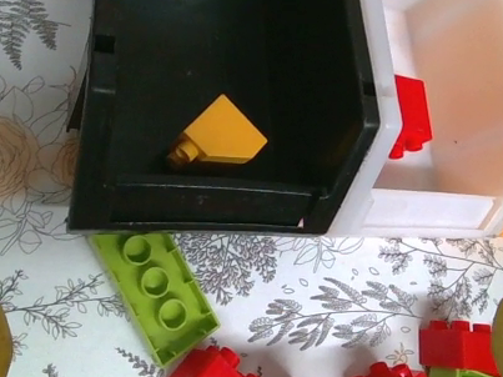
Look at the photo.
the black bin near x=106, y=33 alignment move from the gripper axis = Left 4.8 cm; up 3.3 cm
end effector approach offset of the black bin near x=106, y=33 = 9.7 cm
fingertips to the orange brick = 13.6 cm
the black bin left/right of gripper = Left
